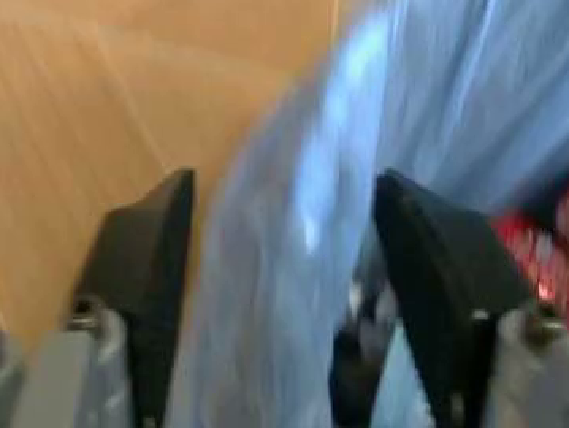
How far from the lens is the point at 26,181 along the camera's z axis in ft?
1.25

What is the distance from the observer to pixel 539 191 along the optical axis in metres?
0.23

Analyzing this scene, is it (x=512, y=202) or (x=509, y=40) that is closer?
(x=509, y=40)

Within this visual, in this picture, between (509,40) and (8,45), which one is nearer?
(509,40)

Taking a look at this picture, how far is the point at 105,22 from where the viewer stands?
17.11 inches

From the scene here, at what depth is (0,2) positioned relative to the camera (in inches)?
16.89

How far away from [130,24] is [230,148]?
0.413 ft

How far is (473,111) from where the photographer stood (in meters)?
0.21

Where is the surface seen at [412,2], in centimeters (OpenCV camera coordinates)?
(3.9, -4.9, 16.0)

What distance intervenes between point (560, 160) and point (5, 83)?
0.40 m

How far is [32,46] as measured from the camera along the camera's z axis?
0.42m

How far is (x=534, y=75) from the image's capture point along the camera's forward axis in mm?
200

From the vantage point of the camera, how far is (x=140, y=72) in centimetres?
42.5

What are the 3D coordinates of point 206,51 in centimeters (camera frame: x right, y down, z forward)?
(-6.8, -10.5, 43.9)

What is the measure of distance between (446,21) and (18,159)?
1.113 ft

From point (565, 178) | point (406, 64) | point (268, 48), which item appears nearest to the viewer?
point (406, 64)

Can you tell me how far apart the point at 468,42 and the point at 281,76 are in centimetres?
27.2
